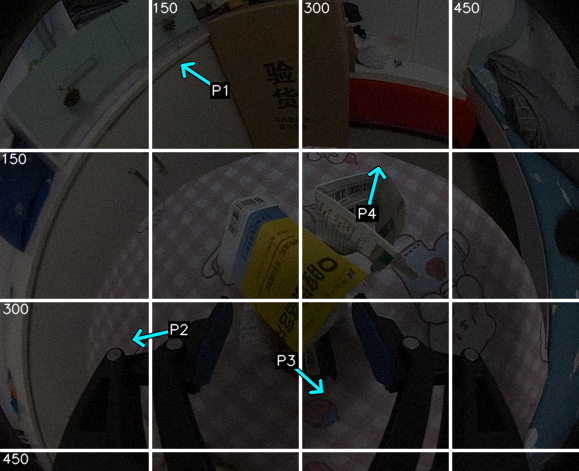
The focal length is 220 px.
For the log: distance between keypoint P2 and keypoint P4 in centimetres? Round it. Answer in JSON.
{"value_cm": 32}
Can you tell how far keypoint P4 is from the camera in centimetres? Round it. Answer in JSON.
{"value_cm": 21}
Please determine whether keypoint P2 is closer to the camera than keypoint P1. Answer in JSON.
{"value": true}
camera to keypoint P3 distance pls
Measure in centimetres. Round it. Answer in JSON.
{"value_cm": 14}
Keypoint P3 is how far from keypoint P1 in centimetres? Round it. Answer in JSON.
{"value_cm": 81}
